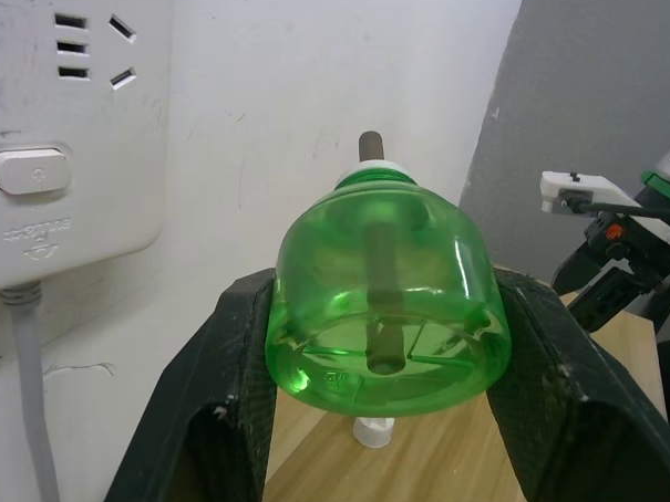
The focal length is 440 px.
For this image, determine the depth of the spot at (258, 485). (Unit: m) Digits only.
0.069
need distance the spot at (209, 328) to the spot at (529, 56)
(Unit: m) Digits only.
0.740
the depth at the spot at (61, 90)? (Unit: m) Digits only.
0.119
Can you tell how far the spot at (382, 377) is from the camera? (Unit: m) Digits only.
0.083
